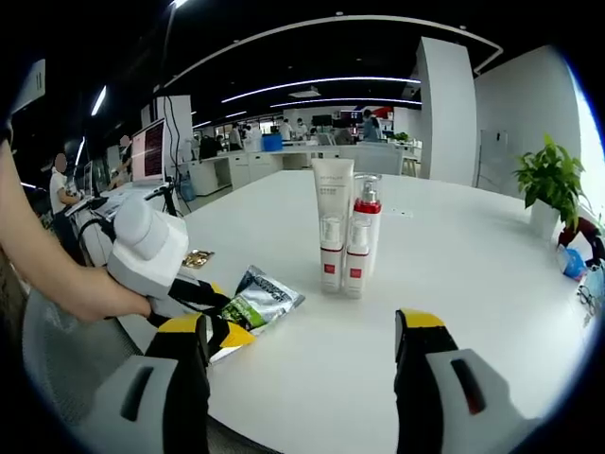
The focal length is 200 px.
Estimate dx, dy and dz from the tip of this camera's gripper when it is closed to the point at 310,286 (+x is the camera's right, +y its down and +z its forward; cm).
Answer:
(0.4, 4.0, 17.9)

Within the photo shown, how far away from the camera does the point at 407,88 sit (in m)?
4.014

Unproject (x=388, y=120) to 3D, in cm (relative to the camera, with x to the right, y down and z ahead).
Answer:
(258.2, -309.2, 482.5)

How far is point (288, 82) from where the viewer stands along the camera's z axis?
3.981 meters

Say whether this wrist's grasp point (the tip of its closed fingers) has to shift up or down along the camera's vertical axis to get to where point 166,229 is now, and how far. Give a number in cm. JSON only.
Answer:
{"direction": "up", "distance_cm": 5.3}

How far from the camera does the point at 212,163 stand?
3462 mm

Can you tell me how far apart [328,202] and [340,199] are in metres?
0.019

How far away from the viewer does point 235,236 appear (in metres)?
0.476

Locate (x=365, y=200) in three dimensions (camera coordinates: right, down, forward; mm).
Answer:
(89, -35, 263)

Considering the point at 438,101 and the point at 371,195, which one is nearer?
the point at 371,195

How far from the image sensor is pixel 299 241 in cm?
43.7

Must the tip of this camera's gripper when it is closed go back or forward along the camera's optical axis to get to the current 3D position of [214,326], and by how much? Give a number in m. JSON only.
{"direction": "forward", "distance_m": 0.051}

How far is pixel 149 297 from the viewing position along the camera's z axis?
133 mm

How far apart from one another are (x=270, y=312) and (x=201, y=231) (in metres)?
0.384

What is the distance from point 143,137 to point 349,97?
221.83 inches

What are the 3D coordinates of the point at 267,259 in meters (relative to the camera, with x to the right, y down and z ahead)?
(-0.066, 0.066, 0.382)

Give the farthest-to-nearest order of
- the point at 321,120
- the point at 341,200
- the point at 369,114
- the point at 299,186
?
the point at 321,120
the point at 369,114
the point at 299,186
the point at 341,200

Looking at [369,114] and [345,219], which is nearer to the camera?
[345,219]

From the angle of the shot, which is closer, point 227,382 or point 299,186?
point 227,382

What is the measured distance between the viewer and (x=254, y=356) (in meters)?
0.196

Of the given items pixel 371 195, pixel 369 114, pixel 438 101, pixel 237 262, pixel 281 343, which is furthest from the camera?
pixel 369 114

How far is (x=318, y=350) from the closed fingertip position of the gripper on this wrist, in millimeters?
118

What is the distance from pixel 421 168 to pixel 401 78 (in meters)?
2.706

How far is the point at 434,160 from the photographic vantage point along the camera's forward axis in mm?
2023

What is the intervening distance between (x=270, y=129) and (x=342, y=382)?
18.893 feet

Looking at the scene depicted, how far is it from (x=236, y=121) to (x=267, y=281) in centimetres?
592.3

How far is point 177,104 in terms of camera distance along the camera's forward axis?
133.74 inches
